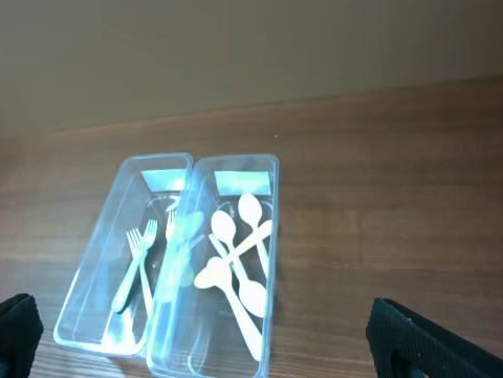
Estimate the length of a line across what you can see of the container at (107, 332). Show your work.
Real span ≈ 31.1 cm
Edge pixels: (96, 352), (146, 156)
Apparent span = √((146 − 96)² + (352 − 156)²) = 202 px
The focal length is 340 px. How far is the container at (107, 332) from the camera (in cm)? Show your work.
Distance = focal length × real span / apparent span = 340 × 31.1 / 202 = 52.3 cm
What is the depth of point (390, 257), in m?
0.47
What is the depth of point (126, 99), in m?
0.79
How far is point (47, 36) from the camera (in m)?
0.69
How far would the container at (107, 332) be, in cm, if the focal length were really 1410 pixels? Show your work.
Distance = focal length × real span / apparent span = 1410 × 31.1 / 202 = 217.1 cm
